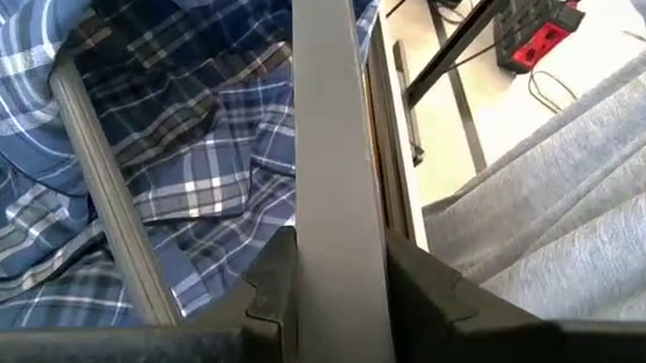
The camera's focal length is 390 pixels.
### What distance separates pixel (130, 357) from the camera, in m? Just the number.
0.035

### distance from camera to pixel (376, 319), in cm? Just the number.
8.5

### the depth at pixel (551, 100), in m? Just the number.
2.154

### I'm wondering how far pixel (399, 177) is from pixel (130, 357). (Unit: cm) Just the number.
35.3

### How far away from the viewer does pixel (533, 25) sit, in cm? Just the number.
189.3

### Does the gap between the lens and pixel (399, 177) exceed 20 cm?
yes

